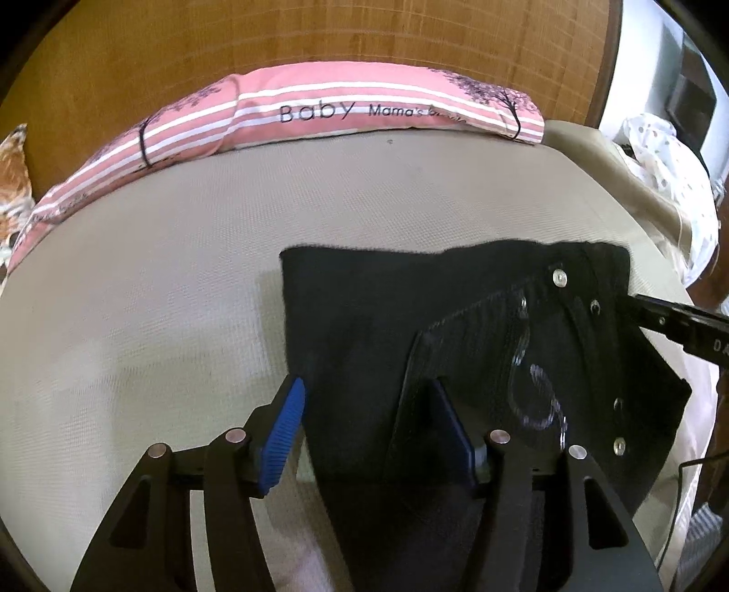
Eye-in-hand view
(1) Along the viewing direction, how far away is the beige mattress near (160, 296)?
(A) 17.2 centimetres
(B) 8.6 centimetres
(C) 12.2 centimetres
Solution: A
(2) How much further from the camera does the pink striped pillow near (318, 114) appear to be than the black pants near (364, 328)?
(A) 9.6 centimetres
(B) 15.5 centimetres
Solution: B
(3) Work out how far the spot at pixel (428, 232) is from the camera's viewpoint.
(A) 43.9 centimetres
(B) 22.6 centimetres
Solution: B
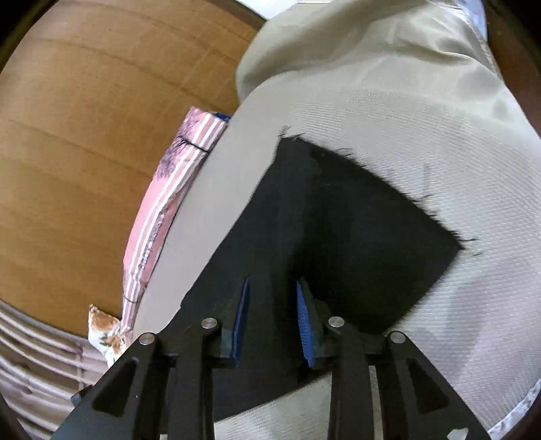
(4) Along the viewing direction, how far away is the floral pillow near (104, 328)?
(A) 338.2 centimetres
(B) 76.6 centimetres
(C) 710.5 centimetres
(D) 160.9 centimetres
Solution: B
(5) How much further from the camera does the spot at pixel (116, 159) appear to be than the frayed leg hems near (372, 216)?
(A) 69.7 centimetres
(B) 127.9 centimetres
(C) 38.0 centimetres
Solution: C
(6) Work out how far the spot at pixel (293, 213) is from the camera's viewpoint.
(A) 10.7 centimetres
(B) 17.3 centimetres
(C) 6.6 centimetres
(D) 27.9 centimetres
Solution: B
